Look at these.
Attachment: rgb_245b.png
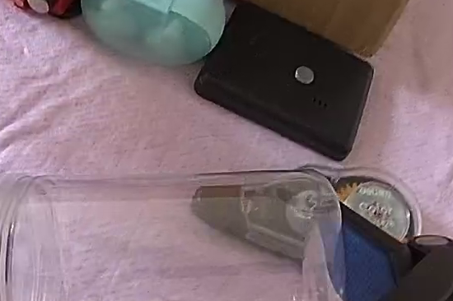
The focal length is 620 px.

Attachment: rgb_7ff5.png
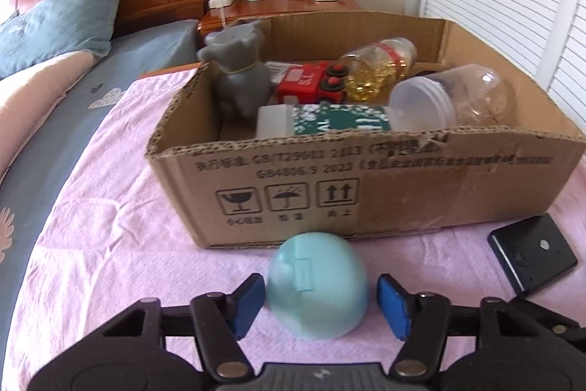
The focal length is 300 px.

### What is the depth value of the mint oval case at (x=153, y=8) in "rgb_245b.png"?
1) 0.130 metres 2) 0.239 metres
2

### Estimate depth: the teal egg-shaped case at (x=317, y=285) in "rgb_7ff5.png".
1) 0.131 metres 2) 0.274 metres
1

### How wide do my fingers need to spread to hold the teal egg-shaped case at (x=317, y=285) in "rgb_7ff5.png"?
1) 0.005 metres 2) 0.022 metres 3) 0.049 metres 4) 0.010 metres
3

